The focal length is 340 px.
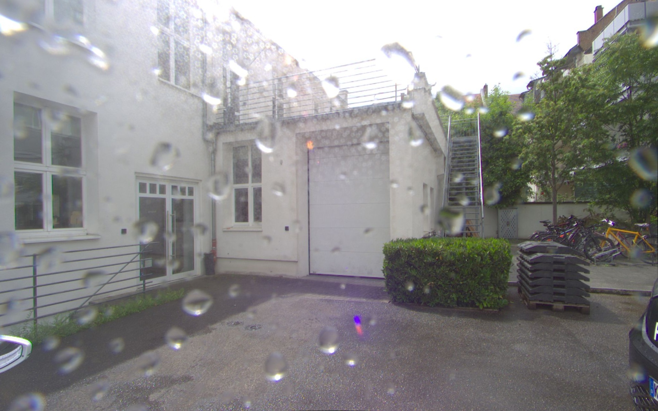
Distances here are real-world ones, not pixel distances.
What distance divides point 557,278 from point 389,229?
390 cm

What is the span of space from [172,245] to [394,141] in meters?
6.08

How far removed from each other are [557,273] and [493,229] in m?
12.9

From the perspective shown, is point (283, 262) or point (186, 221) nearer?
point (283, 262)

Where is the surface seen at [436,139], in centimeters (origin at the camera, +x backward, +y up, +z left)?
(-1021, 212, -326)

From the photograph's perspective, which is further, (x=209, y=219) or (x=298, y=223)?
(x=209, y=219)

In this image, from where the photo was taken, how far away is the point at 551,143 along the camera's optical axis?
36.6 feet

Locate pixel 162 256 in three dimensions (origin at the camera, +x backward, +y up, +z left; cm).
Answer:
(-1032, -131, 511)

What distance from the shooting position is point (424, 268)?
5473mm

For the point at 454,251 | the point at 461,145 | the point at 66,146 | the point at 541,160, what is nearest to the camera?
the point at 454,251

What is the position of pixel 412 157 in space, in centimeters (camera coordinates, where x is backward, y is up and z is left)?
(-758, 118, -187)

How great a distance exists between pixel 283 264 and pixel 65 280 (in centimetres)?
455

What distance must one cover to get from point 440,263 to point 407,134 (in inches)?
129

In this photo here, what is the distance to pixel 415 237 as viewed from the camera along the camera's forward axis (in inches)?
306

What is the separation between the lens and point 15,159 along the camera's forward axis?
5.66 meters

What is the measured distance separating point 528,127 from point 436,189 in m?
3.81

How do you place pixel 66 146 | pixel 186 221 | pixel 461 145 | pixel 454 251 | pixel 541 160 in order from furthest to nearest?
pixel 461 145
pixel 541 160
pixel 186 221
pixel 66 146
pixel 454 251

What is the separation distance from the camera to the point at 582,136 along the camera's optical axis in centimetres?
1082

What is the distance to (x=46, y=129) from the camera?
6.36 metres

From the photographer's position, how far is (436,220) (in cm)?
1232

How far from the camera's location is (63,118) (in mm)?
6824

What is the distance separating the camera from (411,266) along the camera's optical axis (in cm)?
578

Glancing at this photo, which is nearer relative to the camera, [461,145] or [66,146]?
[66,146]
